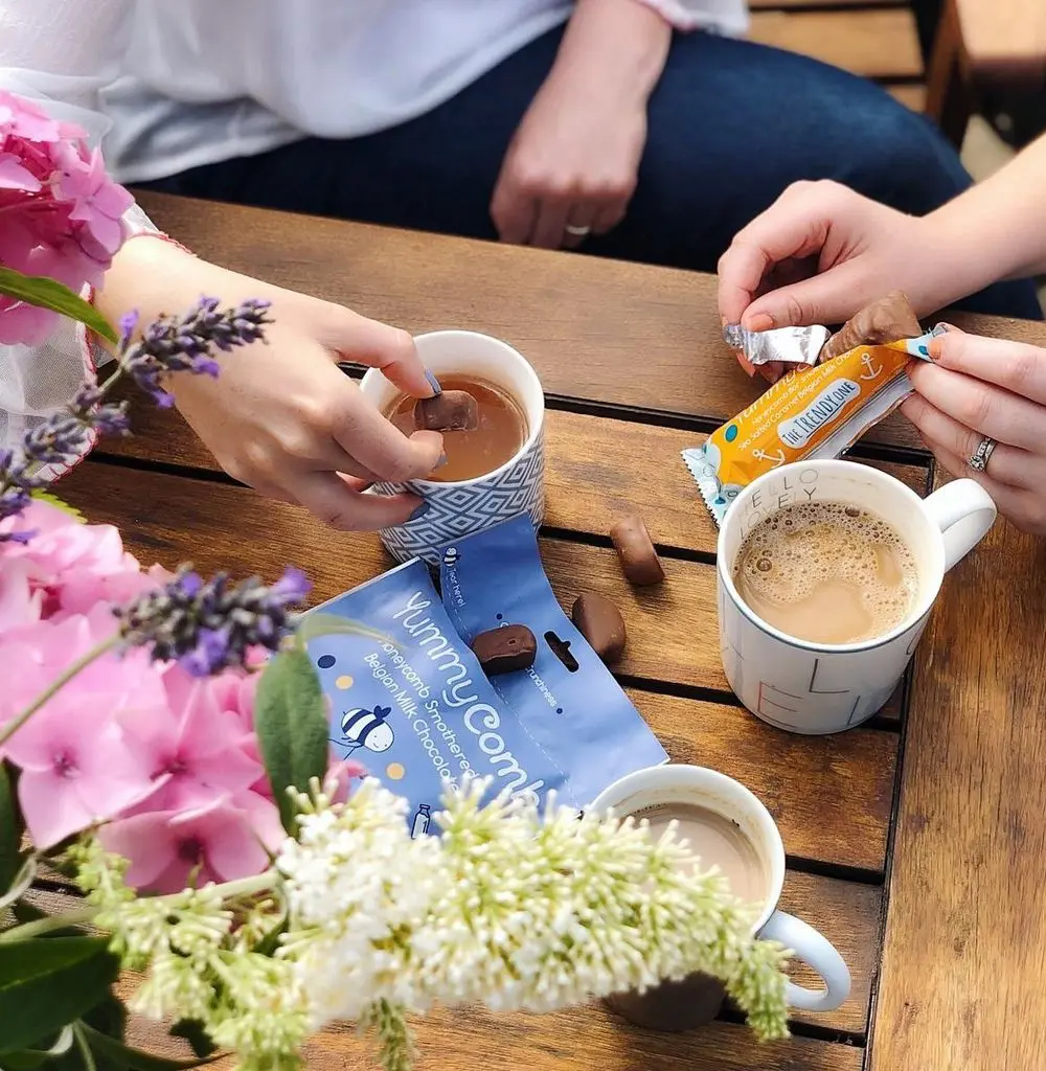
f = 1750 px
Q1. I'd like to know the width of the orange chocolate bar wrapper seen at 805,417.
A1. The breadth of the orange chocolate bar wrapper seen at 805,417 is about 3.8 centimeters.

Q2. I'd like to know the width of the white ceramic mug seen at 838,668.
A2. The breadth of the white ceramic mug seen at 838,668 is about 11.8 centimeters.

Q3. Determine the distance from the white ceramic mug seen at 838,668 to the blue yummycomb packet seen at 549,684.
A3. Measured point to point, the white ceramic mug seen at 838,668 and the blue yummycomb packet seen at 549,684 are 12.0 centimeters apart.

Q4. Which sits in front relative to the camera, the silver foil wrapper seen at 777,344 or the lavender sprig seen at 212,619?
A4. Depth-wise, of the silver foil wrapper seen at 777,344 and the lavender sprig seen at 212,619, the nearer is the lavender sprig.

